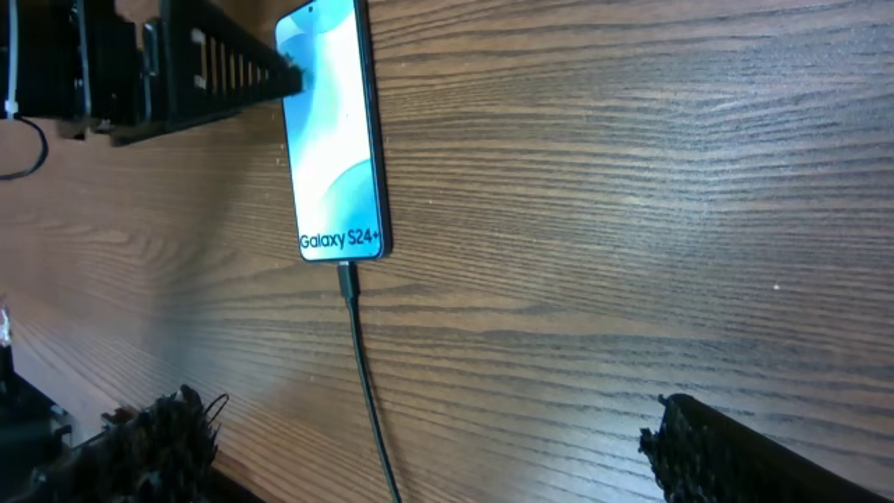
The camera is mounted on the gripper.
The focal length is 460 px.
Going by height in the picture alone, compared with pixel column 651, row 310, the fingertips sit lower.
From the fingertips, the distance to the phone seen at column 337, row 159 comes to 20.5 centimetres.
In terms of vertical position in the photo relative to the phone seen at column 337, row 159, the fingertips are further down.
